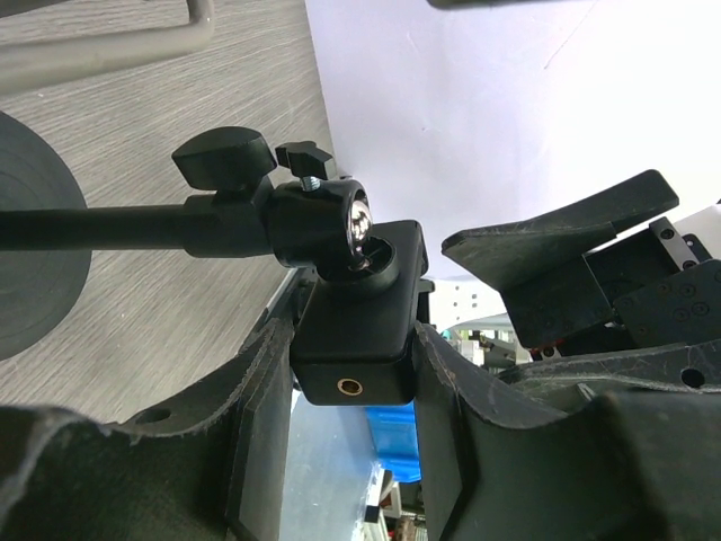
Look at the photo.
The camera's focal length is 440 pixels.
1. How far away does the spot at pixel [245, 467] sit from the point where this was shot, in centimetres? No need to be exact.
About 8 centimetres
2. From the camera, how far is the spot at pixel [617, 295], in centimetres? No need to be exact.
About 23 centimetres
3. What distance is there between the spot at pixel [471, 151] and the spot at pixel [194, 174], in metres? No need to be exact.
About 0.61 metres
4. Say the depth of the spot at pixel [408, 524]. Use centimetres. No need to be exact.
About 204 centimetres
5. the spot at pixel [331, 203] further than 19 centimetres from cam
Nope
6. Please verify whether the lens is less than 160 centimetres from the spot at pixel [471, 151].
Yep
